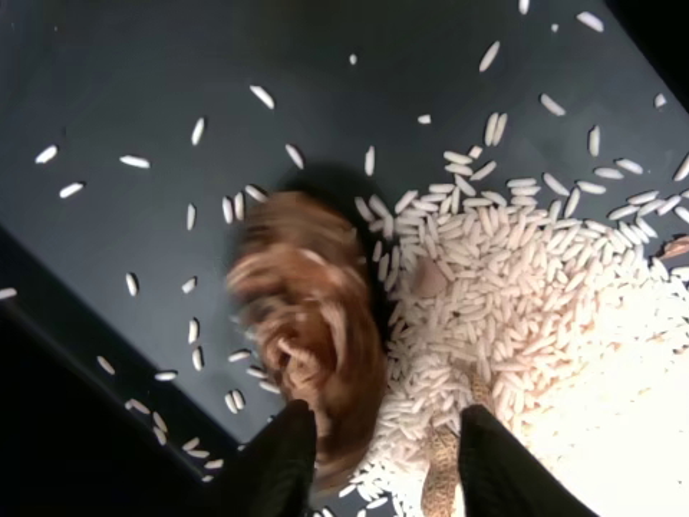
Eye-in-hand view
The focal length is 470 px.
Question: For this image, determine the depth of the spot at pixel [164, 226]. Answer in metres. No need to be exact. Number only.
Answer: 0.13

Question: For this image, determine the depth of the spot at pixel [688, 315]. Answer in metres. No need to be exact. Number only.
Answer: 0.11

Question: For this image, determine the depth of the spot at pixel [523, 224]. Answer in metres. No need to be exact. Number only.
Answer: 0.11

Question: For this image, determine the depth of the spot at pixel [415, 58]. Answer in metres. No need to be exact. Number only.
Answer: 0.10

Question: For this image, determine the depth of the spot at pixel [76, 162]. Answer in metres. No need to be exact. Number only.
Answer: 0.13

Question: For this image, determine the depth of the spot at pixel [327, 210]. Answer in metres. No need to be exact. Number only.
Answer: 0.11

